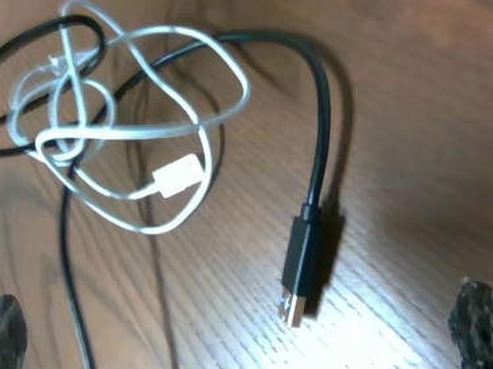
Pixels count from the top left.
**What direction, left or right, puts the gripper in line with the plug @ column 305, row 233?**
right

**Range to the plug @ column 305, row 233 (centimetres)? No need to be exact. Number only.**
16

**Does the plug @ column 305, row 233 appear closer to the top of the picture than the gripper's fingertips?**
yes

